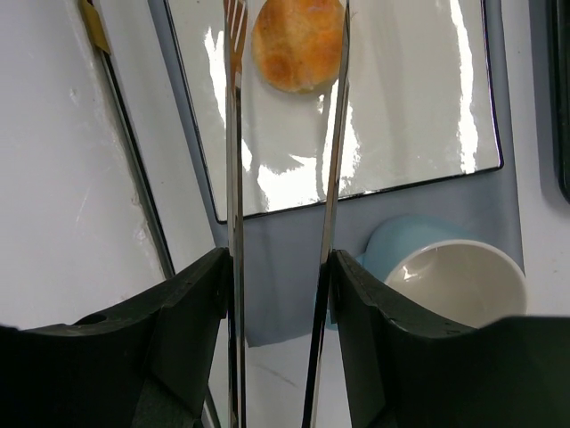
- What is the forward (approach-axis) distance from the jaw tips to the bread?
A) 0.27 m B) 0.14 m
- B
- aligned with the bread within 0.02 m?
A) No B) Yes
- A
